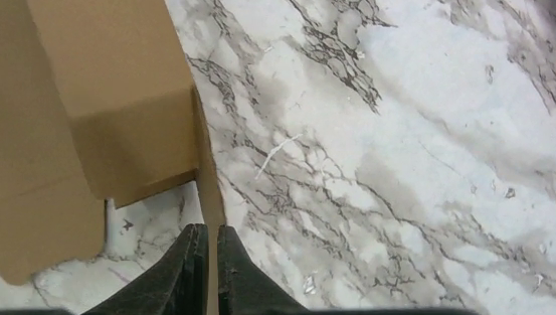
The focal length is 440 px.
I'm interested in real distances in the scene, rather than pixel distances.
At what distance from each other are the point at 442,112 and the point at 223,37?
14.8cm

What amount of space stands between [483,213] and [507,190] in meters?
0.023

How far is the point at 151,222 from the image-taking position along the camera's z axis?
25.0 centimetres

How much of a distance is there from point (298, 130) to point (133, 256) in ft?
0.410

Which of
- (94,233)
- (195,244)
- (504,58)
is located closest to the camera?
(195,244)

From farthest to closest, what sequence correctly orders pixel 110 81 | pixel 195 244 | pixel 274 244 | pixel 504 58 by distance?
1. pixel 504 58
2. pixel 274 244
3. pixel 110 81
4. pixel 195 244

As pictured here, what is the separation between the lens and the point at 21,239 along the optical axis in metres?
0.234

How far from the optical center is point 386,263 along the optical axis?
27.7 centimetres

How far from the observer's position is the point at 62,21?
0.154m

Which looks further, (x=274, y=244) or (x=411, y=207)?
(x=411, y=207)

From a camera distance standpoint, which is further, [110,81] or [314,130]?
[314,130]

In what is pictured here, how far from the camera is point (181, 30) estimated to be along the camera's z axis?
0.266 metres

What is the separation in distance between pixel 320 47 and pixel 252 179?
9.4 cm

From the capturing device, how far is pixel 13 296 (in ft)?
0.753

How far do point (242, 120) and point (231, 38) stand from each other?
0.168ft

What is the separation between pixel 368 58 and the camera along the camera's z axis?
289 mm

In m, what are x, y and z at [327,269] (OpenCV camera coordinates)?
(0.029, 0.068, 0.269)

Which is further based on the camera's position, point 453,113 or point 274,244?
point 453,113

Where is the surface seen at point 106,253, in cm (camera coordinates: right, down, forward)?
(-10.0, 5.6, 24.3)

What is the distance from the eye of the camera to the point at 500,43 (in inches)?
12.15

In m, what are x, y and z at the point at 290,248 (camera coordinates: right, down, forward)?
(0.007, 0.055, 0.265)

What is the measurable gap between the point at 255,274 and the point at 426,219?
8.35 inches

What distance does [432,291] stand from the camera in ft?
0.921
